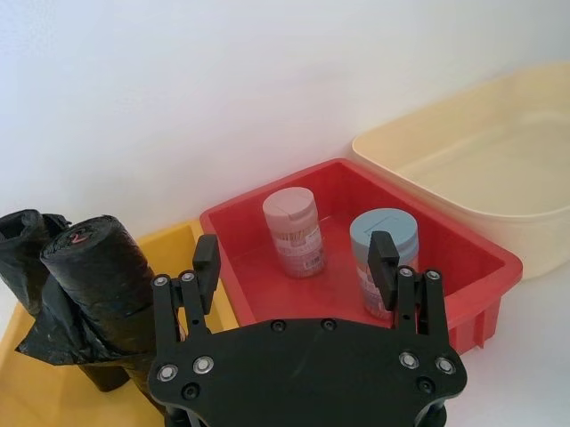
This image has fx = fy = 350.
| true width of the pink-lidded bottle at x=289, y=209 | 4.5 cm |
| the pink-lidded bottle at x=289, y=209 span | 9.3 cm |
